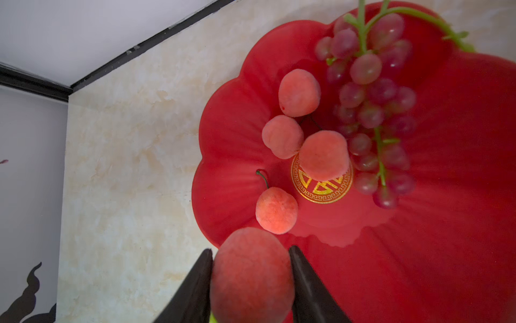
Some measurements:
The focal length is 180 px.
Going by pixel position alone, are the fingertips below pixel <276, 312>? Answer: No.
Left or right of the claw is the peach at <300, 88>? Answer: Right, that's it.
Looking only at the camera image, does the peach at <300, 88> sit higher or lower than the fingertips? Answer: The peach at <300, 88> is higher in the camera image.
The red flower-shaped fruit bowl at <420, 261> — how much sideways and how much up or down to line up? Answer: Move 12 centimetres to the right and 4 centimetres down.
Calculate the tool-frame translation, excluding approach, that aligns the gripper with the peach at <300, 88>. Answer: The sideways and vertical offset from the gripper's axis to the peach at <300, 88> is 5 centimetres to the right and 6 centimetres up.
